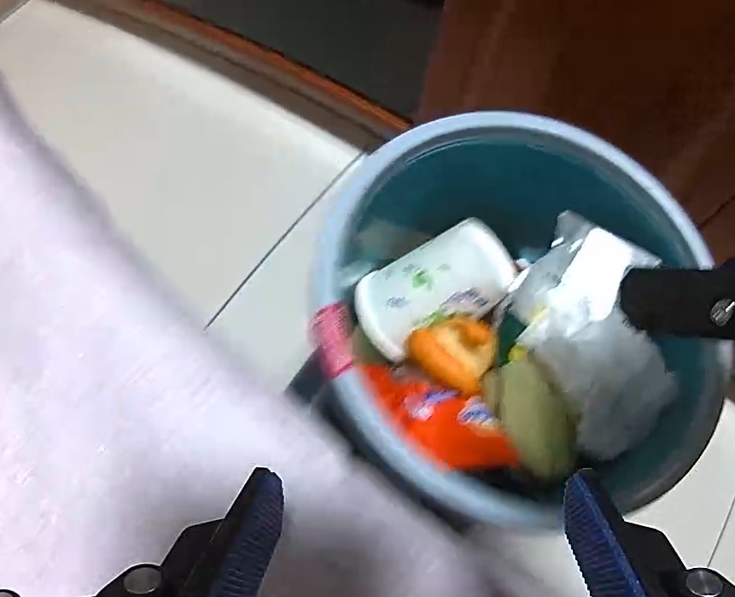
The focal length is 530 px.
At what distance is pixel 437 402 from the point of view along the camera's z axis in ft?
0.95

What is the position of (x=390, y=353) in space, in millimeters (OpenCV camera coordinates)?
(14, 32, 311)

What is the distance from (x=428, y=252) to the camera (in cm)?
31.3

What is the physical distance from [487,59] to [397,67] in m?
0.14

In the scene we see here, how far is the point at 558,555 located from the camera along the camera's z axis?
0.59 meters

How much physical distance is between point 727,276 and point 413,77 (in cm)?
58.1

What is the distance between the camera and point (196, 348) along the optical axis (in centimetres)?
17.6

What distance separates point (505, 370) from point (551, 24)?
0.36m

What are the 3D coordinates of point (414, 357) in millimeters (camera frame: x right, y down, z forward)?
(27, 34, 304)

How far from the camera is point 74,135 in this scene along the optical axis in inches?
32.44

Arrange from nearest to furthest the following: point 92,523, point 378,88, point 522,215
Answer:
point 92,523
point 522,215
point 378,88

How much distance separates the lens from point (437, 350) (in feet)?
0.98

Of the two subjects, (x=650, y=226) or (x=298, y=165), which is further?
(x=298, y=165)

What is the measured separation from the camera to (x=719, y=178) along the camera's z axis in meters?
0.44

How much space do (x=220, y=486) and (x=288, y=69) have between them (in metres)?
0.72

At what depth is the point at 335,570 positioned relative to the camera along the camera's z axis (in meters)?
0.14

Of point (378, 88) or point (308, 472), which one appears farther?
point (378, 88)

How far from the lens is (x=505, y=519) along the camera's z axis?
0.653 ft

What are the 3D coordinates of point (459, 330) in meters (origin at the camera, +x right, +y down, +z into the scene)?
(0.053, 0.018, 0.299)

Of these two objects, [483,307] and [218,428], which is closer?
[218,428]

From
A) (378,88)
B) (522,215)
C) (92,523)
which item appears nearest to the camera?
(92,523)

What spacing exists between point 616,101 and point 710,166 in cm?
11.7

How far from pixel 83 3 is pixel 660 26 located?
1.18m
